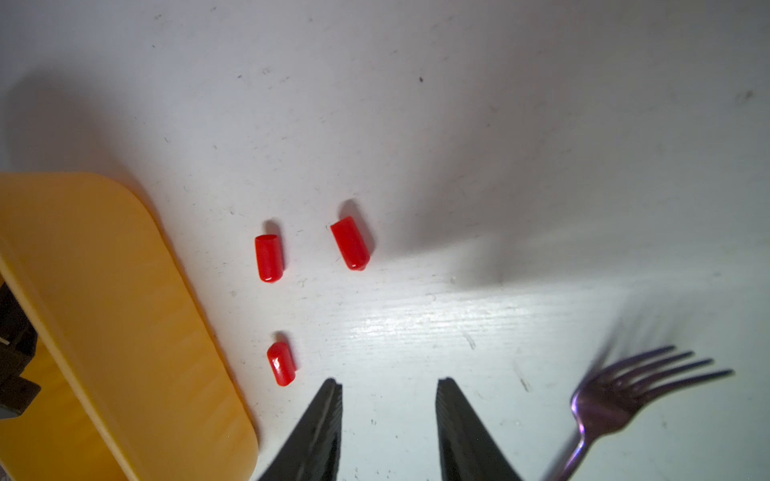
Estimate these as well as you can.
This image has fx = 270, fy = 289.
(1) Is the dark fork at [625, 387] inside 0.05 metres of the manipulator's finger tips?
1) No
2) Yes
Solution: 1) No
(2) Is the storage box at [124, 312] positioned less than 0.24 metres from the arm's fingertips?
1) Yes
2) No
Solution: 1) Yes
